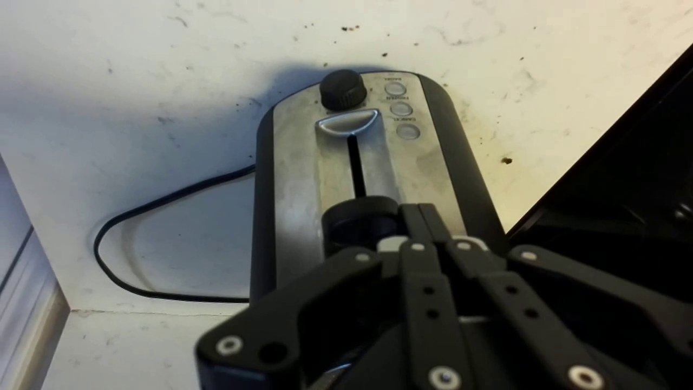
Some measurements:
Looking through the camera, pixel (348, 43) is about 0.262 m away.
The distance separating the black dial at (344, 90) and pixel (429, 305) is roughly 0.170 m.
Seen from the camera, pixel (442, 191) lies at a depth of 0.198 m.
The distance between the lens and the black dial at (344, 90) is 0.235 m.
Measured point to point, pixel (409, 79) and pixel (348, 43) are 0.047 m apart.
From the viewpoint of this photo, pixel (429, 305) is 0.090 m away.
